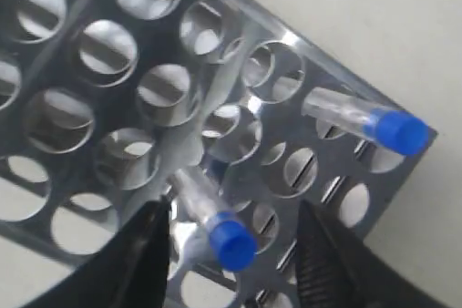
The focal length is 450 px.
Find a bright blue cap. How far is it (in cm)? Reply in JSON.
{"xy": [233, 245], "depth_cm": 13.0}
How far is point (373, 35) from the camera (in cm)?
25.5
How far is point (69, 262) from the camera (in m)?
0.155
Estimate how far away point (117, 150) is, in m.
0.160
